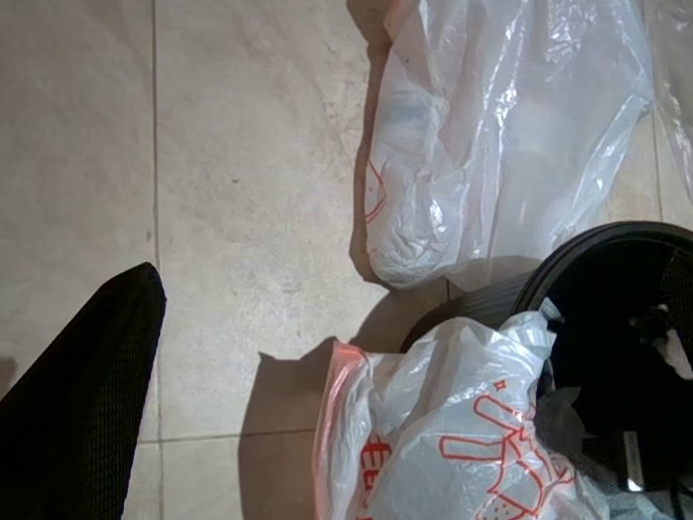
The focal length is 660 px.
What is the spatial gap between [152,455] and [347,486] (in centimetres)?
24.6

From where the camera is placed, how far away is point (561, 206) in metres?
0.650

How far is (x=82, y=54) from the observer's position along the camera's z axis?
2.110ft

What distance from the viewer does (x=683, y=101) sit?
83.2cm

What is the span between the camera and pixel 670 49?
0.840 m

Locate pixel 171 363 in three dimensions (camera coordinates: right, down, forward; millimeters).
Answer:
(-166, 99, 620)

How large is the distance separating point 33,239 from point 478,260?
1.396ft

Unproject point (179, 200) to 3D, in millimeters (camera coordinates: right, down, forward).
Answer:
(-163, -57, 648)

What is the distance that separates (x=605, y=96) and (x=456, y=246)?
209 millimetres

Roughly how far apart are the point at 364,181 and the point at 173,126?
0.202 m

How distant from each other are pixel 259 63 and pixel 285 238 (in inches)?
7.28

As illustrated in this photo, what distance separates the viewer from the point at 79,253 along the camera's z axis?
0.612 metres

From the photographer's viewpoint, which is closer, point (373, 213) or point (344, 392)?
point (344, 392)

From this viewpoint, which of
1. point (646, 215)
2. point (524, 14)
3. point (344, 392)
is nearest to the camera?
point (344, 392)

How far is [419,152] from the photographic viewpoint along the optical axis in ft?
2.096

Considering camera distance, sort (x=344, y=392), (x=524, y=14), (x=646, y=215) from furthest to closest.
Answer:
(x=646, y=215) → (x=524, y=14) → (x=344, y=392)

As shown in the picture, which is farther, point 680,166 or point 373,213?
point 680,166

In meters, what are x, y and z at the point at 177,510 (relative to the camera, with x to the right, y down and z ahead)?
(-0.158, 0.235, 0.597)

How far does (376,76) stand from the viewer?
0.736 meters

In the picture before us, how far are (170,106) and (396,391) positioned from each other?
1.276 feet

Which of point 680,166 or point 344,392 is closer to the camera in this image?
point 344,392

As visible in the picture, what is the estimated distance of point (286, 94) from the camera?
2.297 feet

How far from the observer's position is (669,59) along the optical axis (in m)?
0.838
